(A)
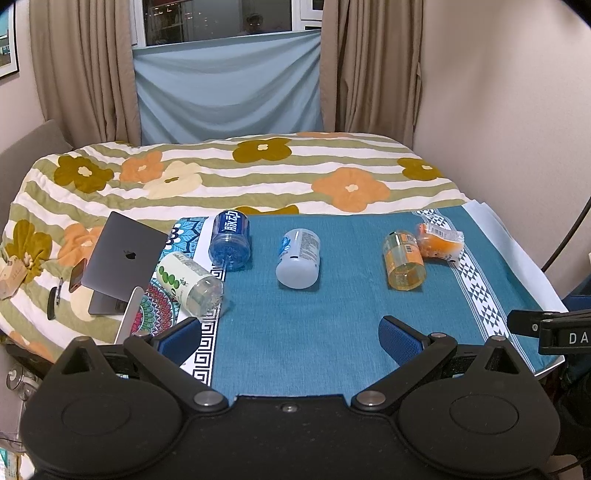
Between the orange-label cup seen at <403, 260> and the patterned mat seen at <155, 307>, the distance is 373 millimeters.
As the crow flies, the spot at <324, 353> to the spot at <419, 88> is 1494 millimeters.
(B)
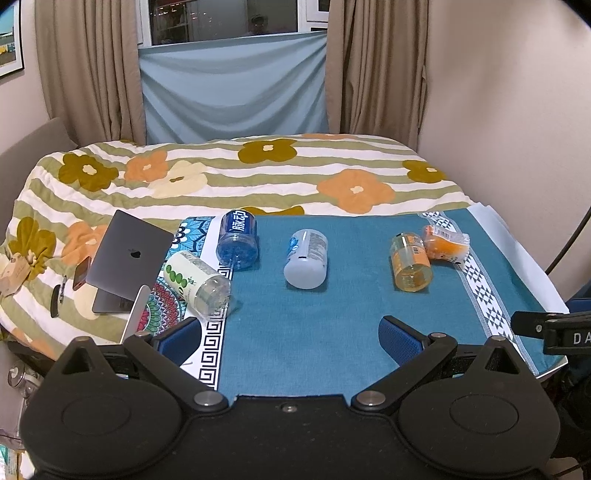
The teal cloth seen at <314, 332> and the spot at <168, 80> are 1623 millimeters apart.
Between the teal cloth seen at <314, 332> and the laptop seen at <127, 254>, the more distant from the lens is the laptop.
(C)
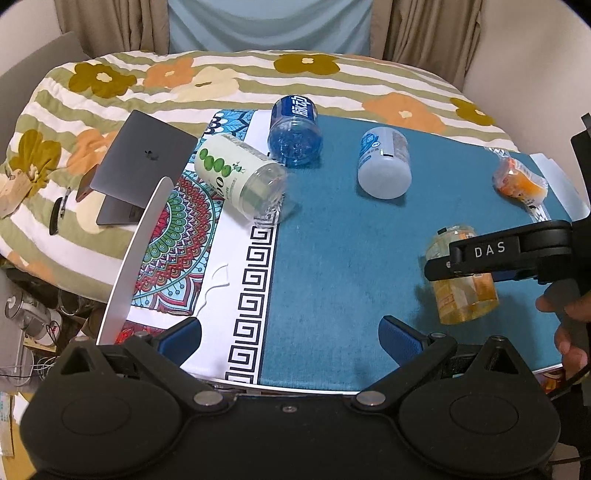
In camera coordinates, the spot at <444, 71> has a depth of 1109 millimeters.
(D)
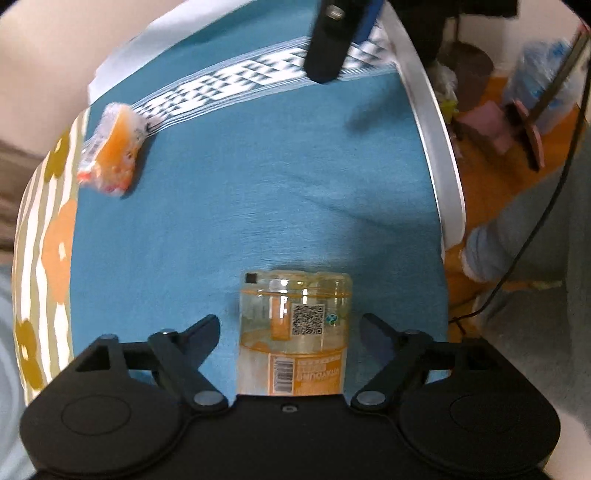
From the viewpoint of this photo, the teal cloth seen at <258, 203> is 192 millimeters away.
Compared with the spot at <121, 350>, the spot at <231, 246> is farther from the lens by 114 millimeters.
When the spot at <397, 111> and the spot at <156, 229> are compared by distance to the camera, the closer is the spot at <397, 111>.
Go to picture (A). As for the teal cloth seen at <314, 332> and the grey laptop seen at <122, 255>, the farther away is the grey laptop.
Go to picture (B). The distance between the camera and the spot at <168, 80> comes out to 1254 millimeters.
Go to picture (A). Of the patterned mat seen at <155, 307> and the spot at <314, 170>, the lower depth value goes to the patterned mat seen at <155, 307>.
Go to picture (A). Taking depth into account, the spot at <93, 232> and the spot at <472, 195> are 1569 millimeters apart.
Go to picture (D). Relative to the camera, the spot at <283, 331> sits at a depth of 118 millimeters.
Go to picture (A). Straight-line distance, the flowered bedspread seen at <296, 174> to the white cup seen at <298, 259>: 727 millimeters.
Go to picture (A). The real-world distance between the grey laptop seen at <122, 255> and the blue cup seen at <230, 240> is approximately 425 millimeters.
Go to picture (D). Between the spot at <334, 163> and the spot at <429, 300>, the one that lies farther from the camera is the spot at <334, 163>.
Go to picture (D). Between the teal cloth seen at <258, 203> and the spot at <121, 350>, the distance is 137 millimeters.
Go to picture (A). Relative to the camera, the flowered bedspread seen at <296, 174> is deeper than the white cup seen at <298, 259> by 652 millimeters.
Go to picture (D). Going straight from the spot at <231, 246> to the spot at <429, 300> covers 138 millimeters.
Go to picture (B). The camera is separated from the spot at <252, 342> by 347 millimeters.
